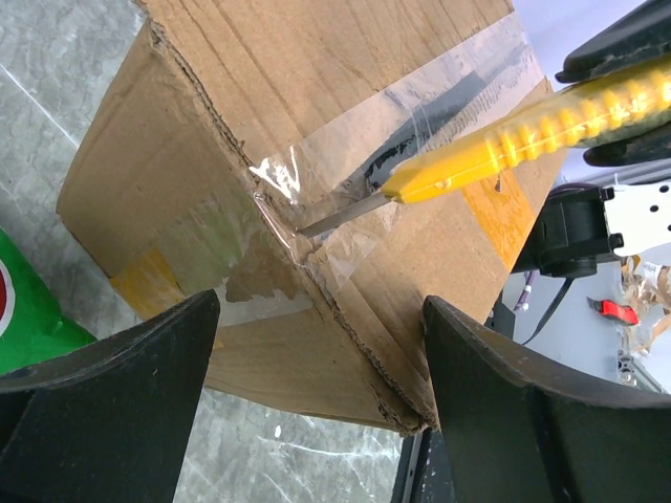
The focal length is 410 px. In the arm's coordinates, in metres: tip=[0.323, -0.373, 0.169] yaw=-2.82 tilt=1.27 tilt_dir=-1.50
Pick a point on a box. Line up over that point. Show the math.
Box: at (250, 117)
Going straight down, the gripper lands at: (317, 302)
Gap right in the image ≈ -0.046 m
Gap up in the image ≈ 0.042 m
Image right, in the arm's axes = (cos(yaw), sin(yaw)) = (cos(-2.82), sin(-2.82)) = (-0.949, -0.316)
Image up, in the arm's axes = (-sin(yaw), cos(yaw)) = (0.316, -0.949)
Move = gap right × image right + gap up × image up = -0.046 × (-0.949, -0.316) + 0.042 × (0.316, -0.949) = (0.057, -0.025) m
New position = tip + move = (0.323, -0.373) + (0.057, -0.025) = (0.380, -0.398) m
Length of the move = √(0.057² + (-0.025)²) = 0.062 m
Lined up to begin with (within 0.02 m)? 0.062 ≥ 0.02, so no
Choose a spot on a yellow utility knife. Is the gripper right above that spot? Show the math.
Yellow utility knife: at (621, 105)
Going straight down, the gripper lands at: (317, 302)
Gap right in the image ≈ -0.004 m
Gap up in the image ≈ 0.023 m
Image right, in the arm's axes = (cos(yaw), sin(yaw)) = (cos(-2.82), sin(-2.82)) = (-0.949, -0.316)
Image up, in the arm's axes = (-sin(yaw), cos(yaw)) = (0.316, -0.949)
Move = gap right × image right + gap up × image up = -0.004 × (-0.949, -0.316) + 0.023 × (0.316, -0.949) = (0.011, -0.021) m
New position = tip + move = (0.323, -0.373) + (0.011, -0.021) = (0.334, -0.394) m
Length of the move = √(0.011² + (-0.021)²) = 0.024 m
Lined up (within 0.02 m)? 0.024 ≥ 0.02, so no
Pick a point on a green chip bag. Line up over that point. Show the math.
Green chip bag: at (36, 334)
Going straight down, the gripper lands at: (317, 302)
Gap right in the image ≈ -0.078 m
Gap up in the image ≈ -0.011 m
Image right, in the arm's axes = (cos(yaw), sin(yaw)) = (cos(-2.82), sin(-2.82)) = (-0.949, -0.316)
Image up, in the arm's axes = (-sin(yaw), cos(yaw)) = (0.316, -0.949)
Move = gap right × image right + gap up × image up = -0.078 × (-0.949, -0.316) + (-0.011) × (0.316, -0.949) = (0.071, 0.035) m
New position = tip + move = (0.323, -0.373) + (0.071, 0.035) = (0.394, -0.338) m
Length of the move = √(0.071² + 0.035²) = 0.079 m
Lined up to begin with (within 0.02 m)? 0.079 ≥ 0.02, so no
